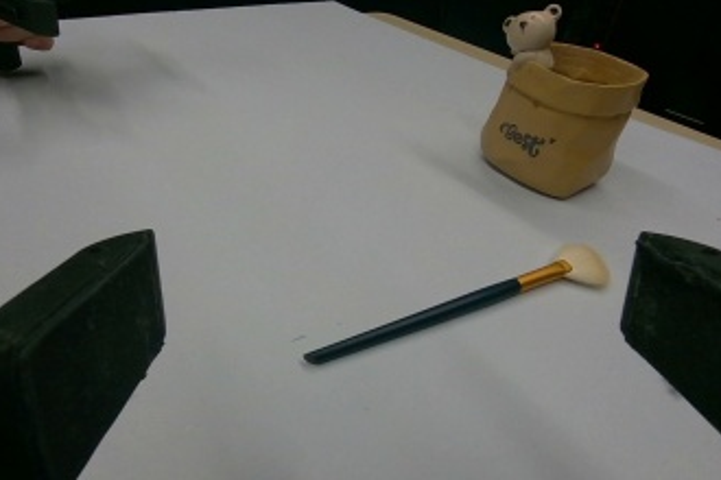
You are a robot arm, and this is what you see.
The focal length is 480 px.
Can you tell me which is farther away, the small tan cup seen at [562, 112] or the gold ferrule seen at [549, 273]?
The small tan cup

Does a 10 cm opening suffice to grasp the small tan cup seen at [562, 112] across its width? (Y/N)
Y

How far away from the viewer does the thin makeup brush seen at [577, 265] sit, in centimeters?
24.2 cm

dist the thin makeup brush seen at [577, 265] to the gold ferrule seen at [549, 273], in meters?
0.022 m

